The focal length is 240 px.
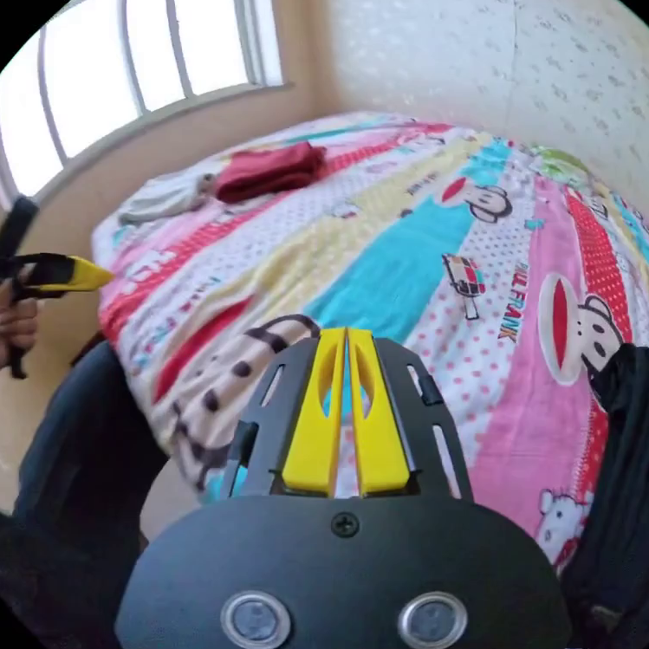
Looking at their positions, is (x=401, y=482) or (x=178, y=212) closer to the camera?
(x=401, y=482)

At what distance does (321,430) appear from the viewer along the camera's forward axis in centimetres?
7.0

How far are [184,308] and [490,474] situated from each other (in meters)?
0.393

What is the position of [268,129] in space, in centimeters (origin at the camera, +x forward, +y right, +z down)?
(134.0, -40.9, -132.4)

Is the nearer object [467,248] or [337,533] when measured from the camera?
[337,533]

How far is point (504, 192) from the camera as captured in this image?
0.457 meters

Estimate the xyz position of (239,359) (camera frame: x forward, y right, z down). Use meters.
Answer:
(0.246, -0.089, 0.035)

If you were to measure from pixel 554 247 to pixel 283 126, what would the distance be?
5.932 feet

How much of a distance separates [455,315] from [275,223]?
33.2 cm

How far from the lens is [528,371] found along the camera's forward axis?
196 mm

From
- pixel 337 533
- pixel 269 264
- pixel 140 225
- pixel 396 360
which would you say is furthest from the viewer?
pixel 140 225

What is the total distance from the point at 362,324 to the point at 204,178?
2.149ft

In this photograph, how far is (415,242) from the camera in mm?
346

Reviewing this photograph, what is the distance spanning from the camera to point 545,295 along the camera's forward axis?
0.839 feet

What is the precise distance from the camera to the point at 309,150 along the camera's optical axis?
530mm

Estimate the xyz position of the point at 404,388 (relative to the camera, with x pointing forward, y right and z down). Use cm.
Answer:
(8.2, 2.8, 2.3)

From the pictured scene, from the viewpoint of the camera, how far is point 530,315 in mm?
241

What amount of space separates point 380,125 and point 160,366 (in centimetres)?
134.4

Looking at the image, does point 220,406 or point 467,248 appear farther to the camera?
point 467,248

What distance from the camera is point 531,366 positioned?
0.653 ft

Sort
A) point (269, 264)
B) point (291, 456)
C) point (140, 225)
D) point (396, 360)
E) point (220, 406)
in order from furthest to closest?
point (140, 225)
point (269, 264)
point (220, 406)
point (396, 360)
point (291, 456)

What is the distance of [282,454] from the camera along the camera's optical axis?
2.50 inches

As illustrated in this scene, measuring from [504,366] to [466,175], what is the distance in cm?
57.4
